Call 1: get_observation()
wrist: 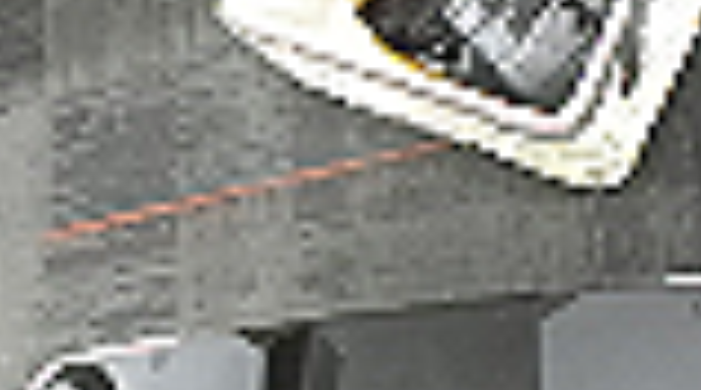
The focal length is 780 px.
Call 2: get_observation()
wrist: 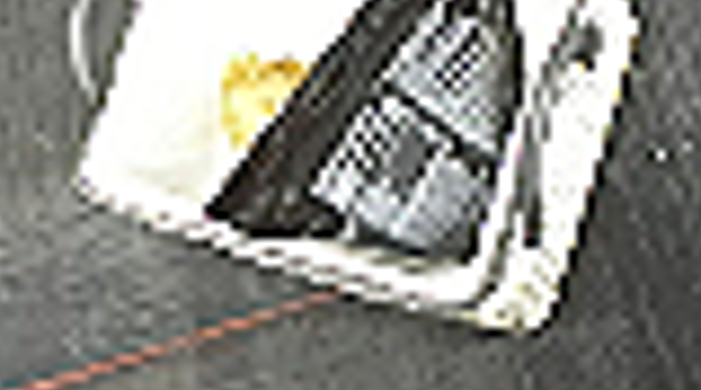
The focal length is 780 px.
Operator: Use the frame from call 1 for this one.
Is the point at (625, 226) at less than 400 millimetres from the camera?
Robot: no
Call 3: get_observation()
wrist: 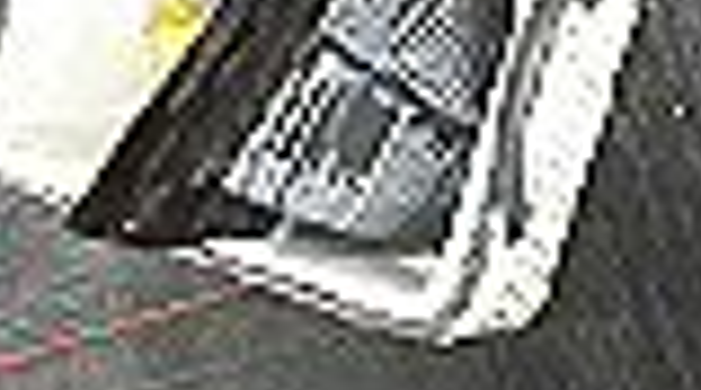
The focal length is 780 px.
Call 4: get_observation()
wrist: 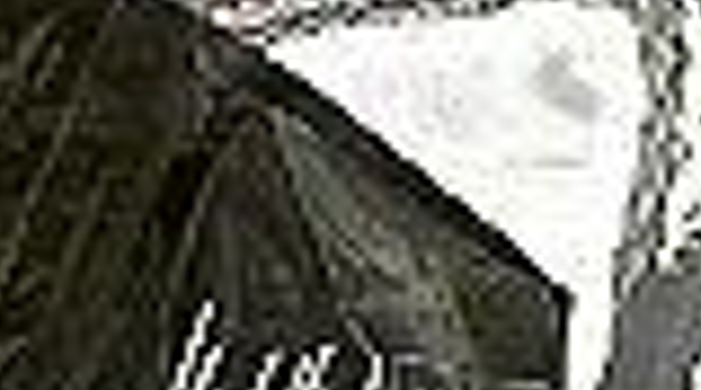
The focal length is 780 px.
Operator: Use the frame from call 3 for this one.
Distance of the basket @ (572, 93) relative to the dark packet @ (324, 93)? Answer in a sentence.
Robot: The direct distance between the dark packet @ (324, 93) and the basket @ (572, 93) works out to 156 millimetres.
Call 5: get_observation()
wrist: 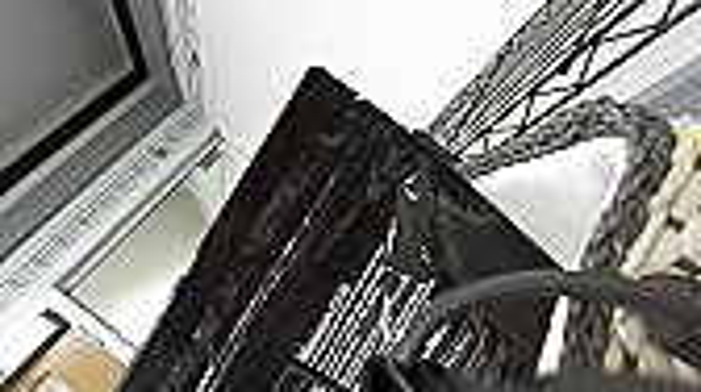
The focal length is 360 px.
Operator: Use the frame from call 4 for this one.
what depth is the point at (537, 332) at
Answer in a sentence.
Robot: The point at (537, 332) is at a depth of 224 millimetres.
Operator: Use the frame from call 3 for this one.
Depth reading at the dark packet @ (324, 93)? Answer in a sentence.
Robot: The dark packet @ (324, 93) is at a depth of 385 millimetres.
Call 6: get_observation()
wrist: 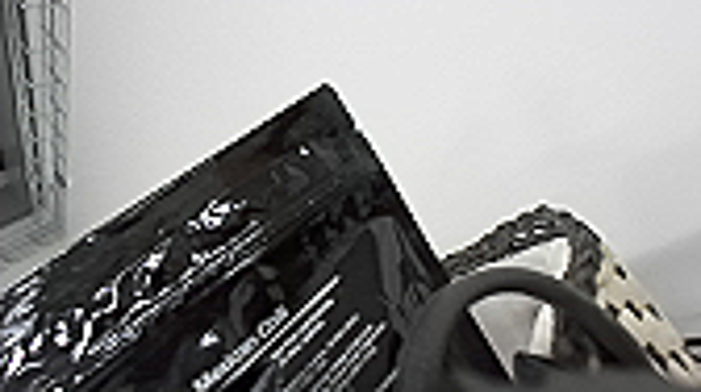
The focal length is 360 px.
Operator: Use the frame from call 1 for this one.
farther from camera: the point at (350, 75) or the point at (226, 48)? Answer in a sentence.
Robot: When the point at (350, 75) and the point at (226, 48) are compared by camera distance, the farther is the point at (226, 48).
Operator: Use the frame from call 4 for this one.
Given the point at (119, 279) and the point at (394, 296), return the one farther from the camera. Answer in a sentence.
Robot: Of the point at (119, 279) and the point at (394, 296), the camera is farther from the point at (394, 296).
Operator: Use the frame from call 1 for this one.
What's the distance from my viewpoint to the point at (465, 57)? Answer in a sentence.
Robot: The camera sees the point at (465, 57) at a depth of 589 millimetres.
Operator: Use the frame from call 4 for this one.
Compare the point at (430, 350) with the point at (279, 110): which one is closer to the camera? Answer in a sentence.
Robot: Looking at the point at (430, 350) and the point at (279, 110), what sits nearer the lens is the point at (279, 110).
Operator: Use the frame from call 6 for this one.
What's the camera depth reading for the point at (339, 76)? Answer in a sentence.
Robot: The range from the camera to the point at (339, 76) is 339 millimetres.
